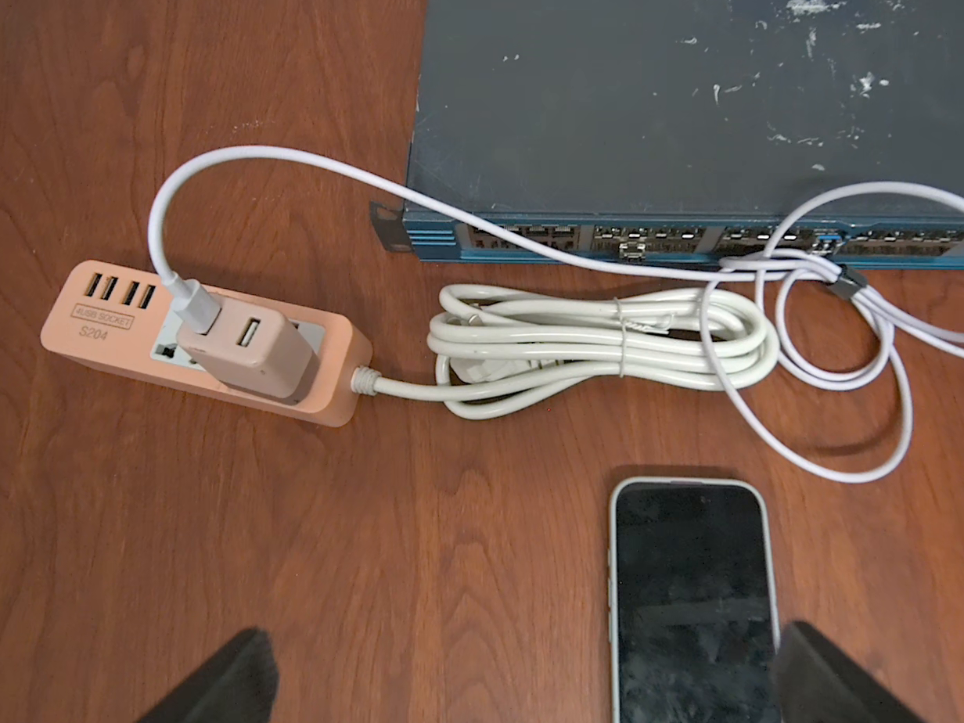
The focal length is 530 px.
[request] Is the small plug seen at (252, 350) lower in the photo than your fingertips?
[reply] No.
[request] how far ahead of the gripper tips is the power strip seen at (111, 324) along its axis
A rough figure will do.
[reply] 18cm.
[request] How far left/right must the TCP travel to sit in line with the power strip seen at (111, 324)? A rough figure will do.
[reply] 21cm left.
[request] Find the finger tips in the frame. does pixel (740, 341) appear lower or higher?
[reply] Higher.
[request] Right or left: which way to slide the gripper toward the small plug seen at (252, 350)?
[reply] Left.
